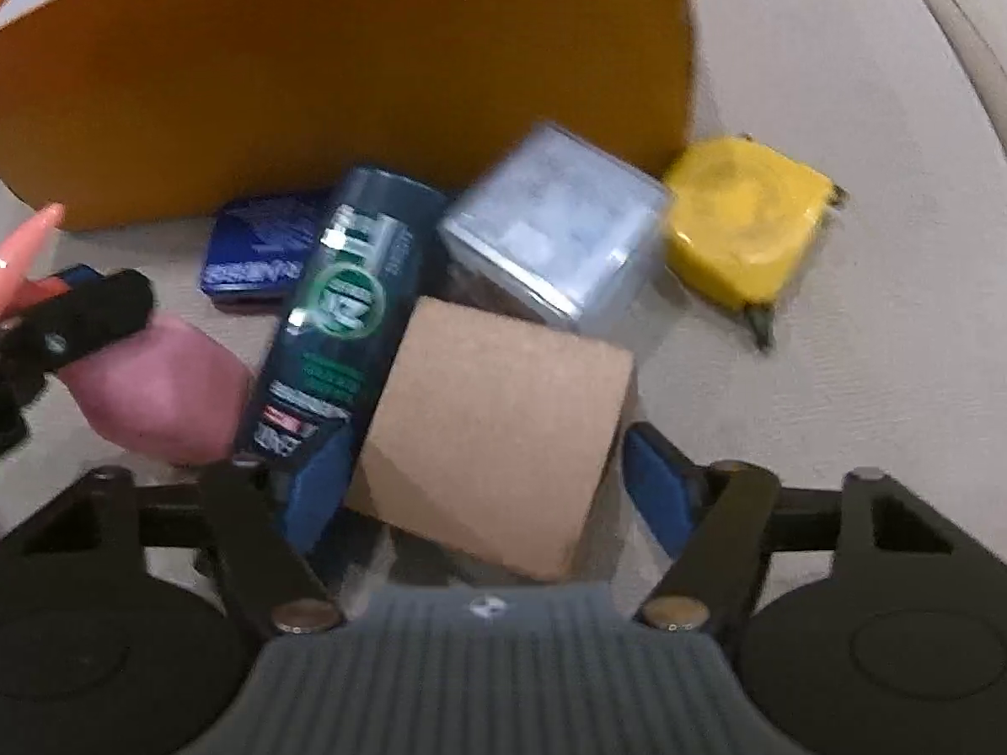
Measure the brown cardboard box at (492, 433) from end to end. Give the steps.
True size: about 4.9 cm
Edge pixels: (454, 547), (529, 323)
Apparent size = sqrt((529 - 454)^2 + (547 - 323)^2) = 236 px
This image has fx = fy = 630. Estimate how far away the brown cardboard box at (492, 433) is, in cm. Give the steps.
Distance = focal length * true size / apparent size = 630 * 4.9 / 236 = 13.1 cm
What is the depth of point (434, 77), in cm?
16.6
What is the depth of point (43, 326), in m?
0.105
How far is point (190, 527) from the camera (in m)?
0.081
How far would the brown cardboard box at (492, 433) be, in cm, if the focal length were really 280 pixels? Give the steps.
Distance = focal length * true size / apparent size = 280 * 4.9 / 236 = 5.8 cm
